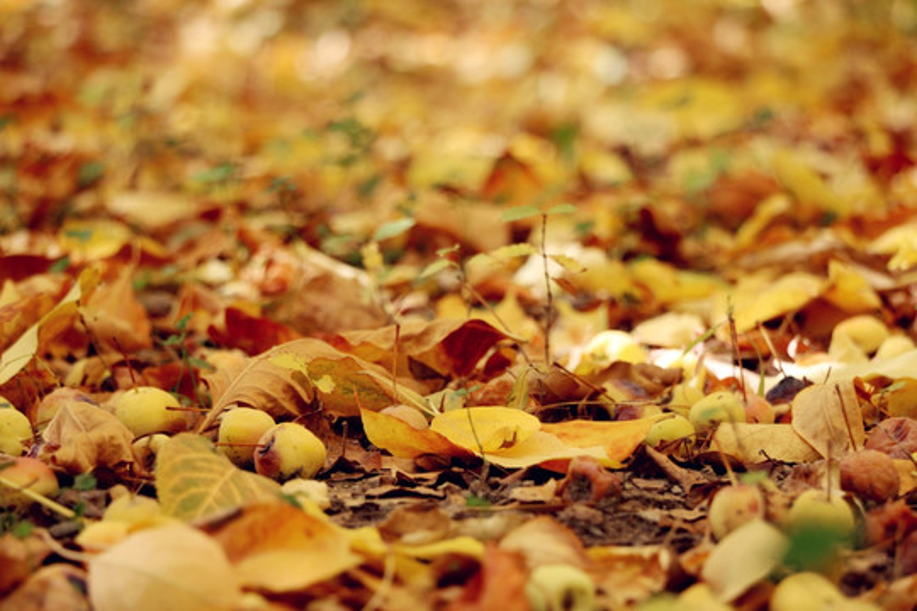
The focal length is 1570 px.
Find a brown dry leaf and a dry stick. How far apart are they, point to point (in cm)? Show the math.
Brown dry leaf: at (308, 382), depth ≈ 64.3 cm
Dry stick: at (549, 292), depth ≈ 67.7 cm
Offset across the image ≈ 10.8 cm
Depth offset = 67.7 − 64.3 = 3.4 cm
Straight-line distance = √(offset across the image² + depth offset²) = √(10.8² + 3.4²) = 11.3 cm
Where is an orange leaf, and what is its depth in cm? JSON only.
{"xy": [284, 549], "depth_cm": 49.7}
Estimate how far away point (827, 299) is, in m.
0.78
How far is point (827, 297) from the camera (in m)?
0.78
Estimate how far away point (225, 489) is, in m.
0.54
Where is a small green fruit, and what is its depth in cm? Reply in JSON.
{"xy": [150, 411], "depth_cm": 62.2}
